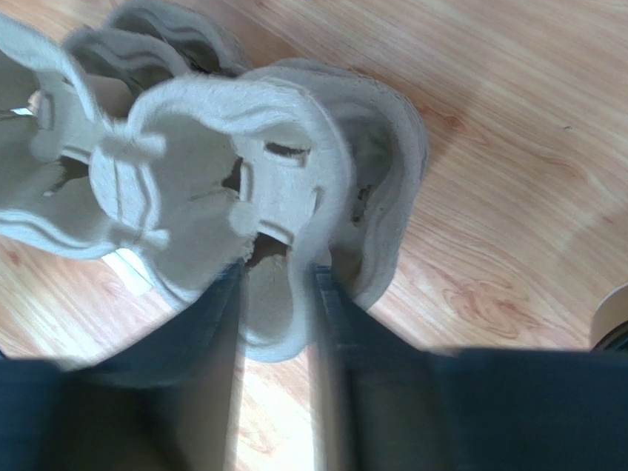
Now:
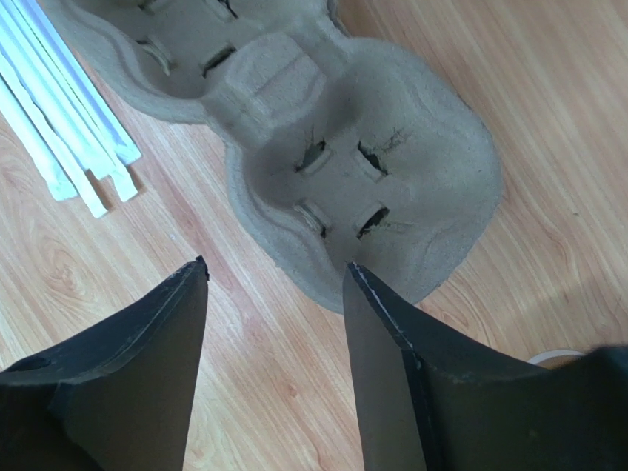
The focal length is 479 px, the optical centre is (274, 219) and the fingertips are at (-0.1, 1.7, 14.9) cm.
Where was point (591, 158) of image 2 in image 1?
[552, 66]
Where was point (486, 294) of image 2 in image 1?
[514, 247]
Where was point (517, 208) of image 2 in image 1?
[500, 148]
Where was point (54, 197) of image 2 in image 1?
[137, 293]
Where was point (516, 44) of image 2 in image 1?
[417, 1]
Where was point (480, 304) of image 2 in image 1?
[513, 259]
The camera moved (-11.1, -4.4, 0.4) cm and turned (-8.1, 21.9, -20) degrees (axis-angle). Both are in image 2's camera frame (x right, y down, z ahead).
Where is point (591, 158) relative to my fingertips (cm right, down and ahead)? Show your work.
Same point in image 1: (552, 66)
Lens distortion: small
With the camera's turn undone = (552, 66) rotated by (8.1, -21.9, 20) degrees = (393, 83)
Parallax in x = 393 - 591 = -198 px
Pixels from centre = 393 - 274 = 119 px
Depth = (focal length × move right - pixels from centre × move ahead) / parallax = (479 × (-11.1) - 119 × 0.4) / (-198) = (-5316.9 - 47.6) / (-198) = -5364.5 / (-198) = 27.1 cm
Right of the camera ≈ 18.1 cm
Down from the camera ≈ -3.4 cm
From the fingertips = (right, down, depth) - fingertips = (18.1, -3.4, 27.1) - (-0.1, 1.7, 14.9) = (18.2, -5.1, 12.2) cm
If I closed now, would that point be between the fingertips? no
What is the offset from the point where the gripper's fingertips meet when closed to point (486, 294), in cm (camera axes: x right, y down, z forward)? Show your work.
Same point in image 1: (514, 247)
Lens distortion: small
With the camera's turn undone = (514, 247) rotated by (8.1, -21.9, 20) degrees = (306, 222)
Parallax in x = 306 - 486 = -180 px
Pixels from centre = 306 - 274 = 32 px
Depth = (focal length × move right - pixels from centre × move ahead) / parallax = (479 × (-11.1) - 32 × 0.4) / (-180) = (-5316.9 - 12.8) / (-180) = -5329.7 / (-180) = 29.6 cm
Right of the camera = (x - centre x) × depth / focal length = (486 - 274) × 29.6 / 479 = 13.1 cm
Down from the camera = (y - centre y) × depth / focal length = (294 - 219) × 29.6 / 479 = 4.6 cm
From the fingertips = (right, down, depth) - fingertips = (13.1, 4.6, 29.6) - (-0.1, 1.7, 14.9) = (13.2, 2.9, 14.7) cm
If I closed now, would that point be between the fingertips? no
